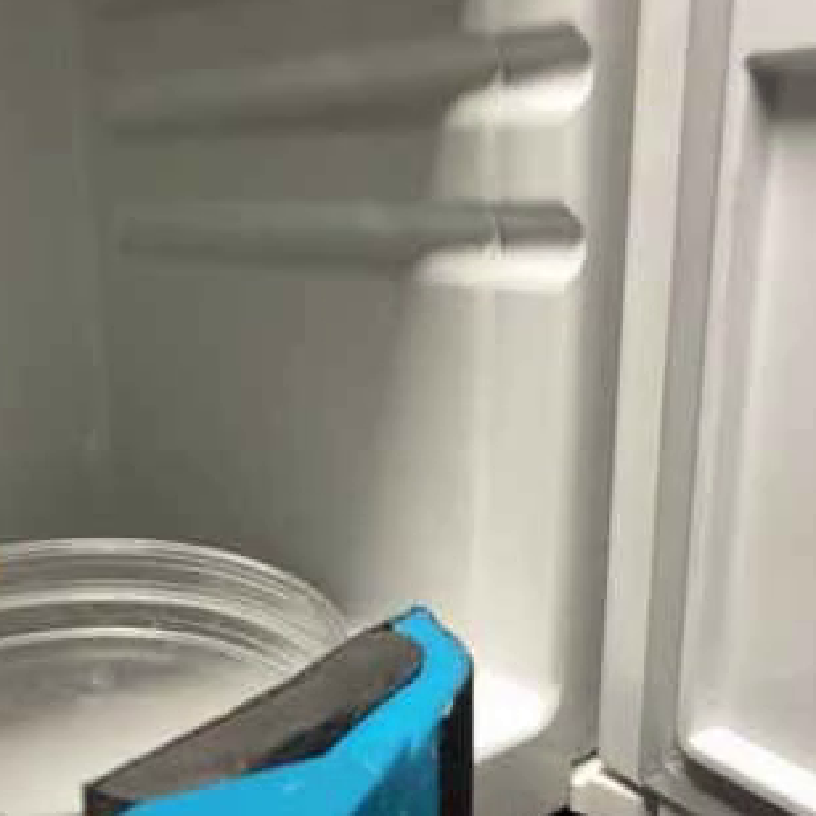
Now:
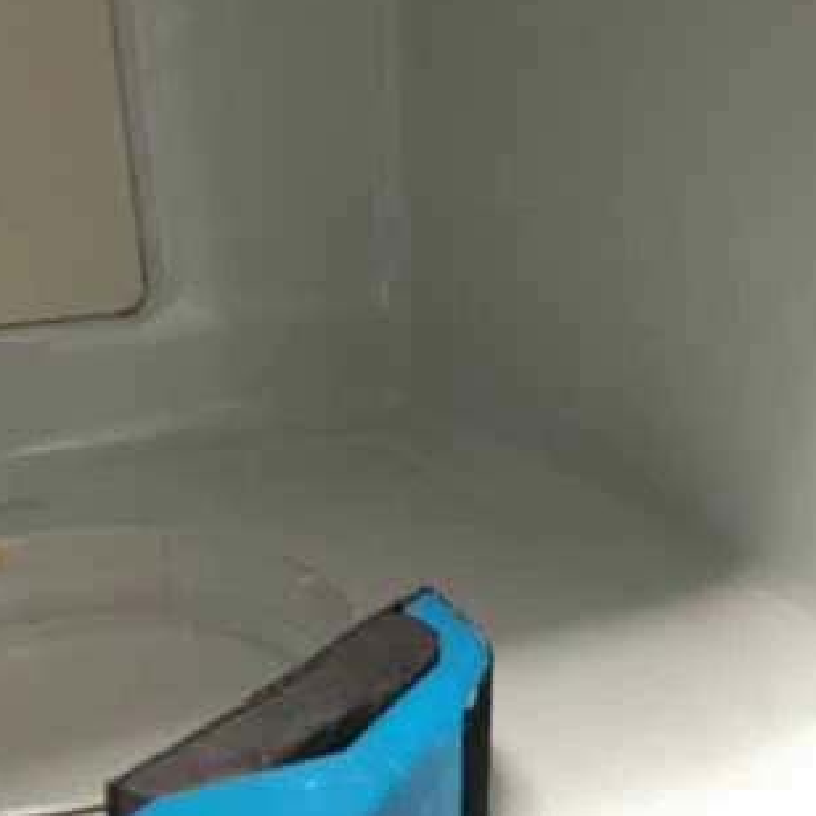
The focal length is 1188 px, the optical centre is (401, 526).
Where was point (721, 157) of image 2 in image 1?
[316, 382]
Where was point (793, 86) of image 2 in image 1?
[348, 346]
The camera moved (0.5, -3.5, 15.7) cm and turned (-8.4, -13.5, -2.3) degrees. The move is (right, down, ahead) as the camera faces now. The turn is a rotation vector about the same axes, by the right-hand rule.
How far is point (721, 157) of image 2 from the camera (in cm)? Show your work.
Same point in image 1: (316, 382)
Lens distortion: small
Without the rotation = (316, 382) rotated by (8.4, 13.5, 2.3) degrees = (610, 199)
Parallax in x = 610 - 721 = -111 px
Pixels from centre = 610 - 401 = 209 px
Depth = (focal length * move right - pixels from centre * move ahead) / parallax = (1188 * 0.5 - 209 * 15.7) / (-111) = (594 - 3281.3) / (-111) = -2687.3 / (-111) = 24.2 cm
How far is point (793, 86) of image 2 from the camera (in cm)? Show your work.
Same point in image 1: (348, 346)
Lens distortion: small
Without the rotation = (348, 346) rotated by (8.4, 13.5, 2.3) degrees = (646, 160)
Parallax in x = 646 - 793 = -147 px
Pixels from centre = 646 - 401 = 245 px
Depth = (focal length * move right - pixels from centre * move ahead) / parallax = (1188 * 0.5 - 245 * 15.7) / (-147) = (594 - 3846.5) / (-147) = -3252.5 / (-147) = 22.1 cm
